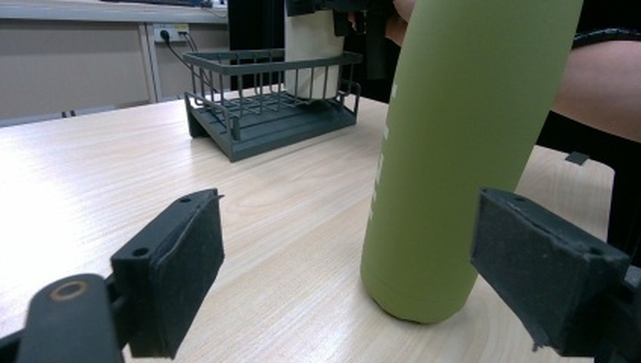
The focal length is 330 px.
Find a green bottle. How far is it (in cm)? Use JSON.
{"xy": [486, 49], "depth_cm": 12.1}
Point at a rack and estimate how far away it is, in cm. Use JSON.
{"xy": [265, 117], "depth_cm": 43.1}
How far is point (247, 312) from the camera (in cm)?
19.3
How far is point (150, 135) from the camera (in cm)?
41.8
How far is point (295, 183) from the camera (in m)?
0.335
